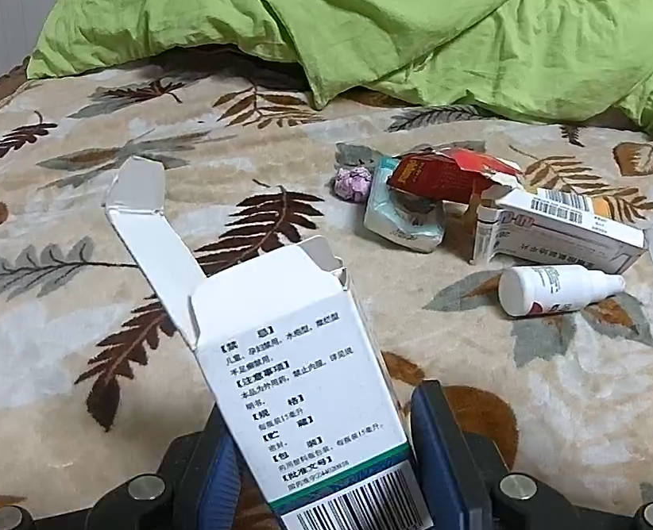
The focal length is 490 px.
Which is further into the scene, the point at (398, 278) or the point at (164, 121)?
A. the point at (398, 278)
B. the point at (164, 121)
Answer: B
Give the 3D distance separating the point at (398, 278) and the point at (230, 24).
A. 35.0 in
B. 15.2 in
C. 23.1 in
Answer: B
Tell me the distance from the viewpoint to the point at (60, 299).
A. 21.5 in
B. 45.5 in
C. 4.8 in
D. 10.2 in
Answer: D
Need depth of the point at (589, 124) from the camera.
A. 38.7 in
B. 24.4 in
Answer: B
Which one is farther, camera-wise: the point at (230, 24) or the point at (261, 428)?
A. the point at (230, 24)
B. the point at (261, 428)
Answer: A
